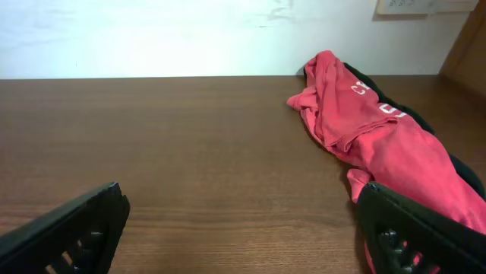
Left of the end effector or right of it, where's the black garment at (x=465, y=171)?
Right

What's the z-distance of the cloth at (x=368, y=132) from the camera? No need to be exact.
Around 13 in

Tell me how much farther the gripper must advance to line up with the black garment at (x=465, y=171). No need to be exact.
Around 7 in

The cloth at (x=368, y=132) is to the right of the end effector, true? Answer yes or no.
Yes

